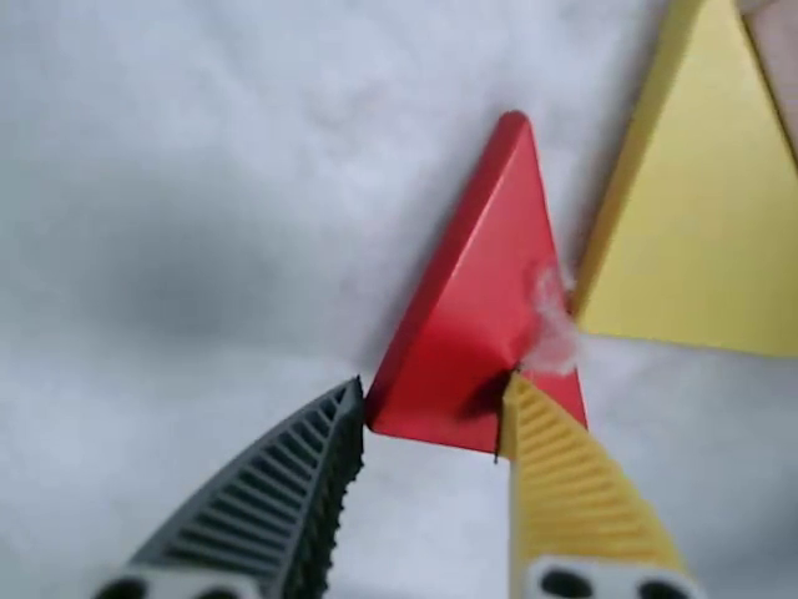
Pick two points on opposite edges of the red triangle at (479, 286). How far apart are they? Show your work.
Actual size ~ 6.7 cm
Edge pixels: (425, 439), (532, 138)
Size in pixels = sqrt((532 - 425)**2 + (439 - 138)**2) = 319 px
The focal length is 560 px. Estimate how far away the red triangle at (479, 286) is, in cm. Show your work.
Distance from the camera = focal length * actual size / size in pixels = 560 * 6.7 / 319 = 11.8 cm
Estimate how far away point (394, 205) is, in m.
0.114
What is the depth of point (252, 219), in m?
0.116
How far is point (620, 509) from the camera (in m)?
0.089
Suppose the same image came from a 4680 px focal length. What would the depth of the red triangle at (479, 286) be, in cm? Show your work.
Distance from the camera = focal length * actual size / size in pixels = 4680 * 6.7 / 319 = 98.3 cm
